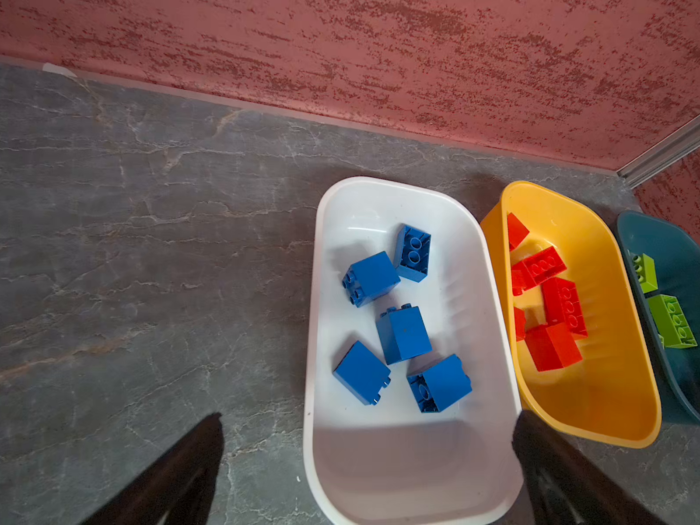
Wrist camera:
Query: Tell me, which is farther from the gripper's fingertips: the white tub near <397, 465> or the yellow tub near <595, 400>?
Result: the yellow tub
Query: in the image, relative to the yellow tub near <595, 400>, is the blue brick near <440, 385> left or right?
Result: left
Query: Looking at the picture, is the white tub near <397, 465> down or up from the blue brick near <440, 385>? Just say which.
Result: down
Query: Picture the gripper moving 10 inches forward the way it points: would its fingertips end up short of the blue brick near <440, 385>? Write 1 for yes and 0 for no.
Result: 0
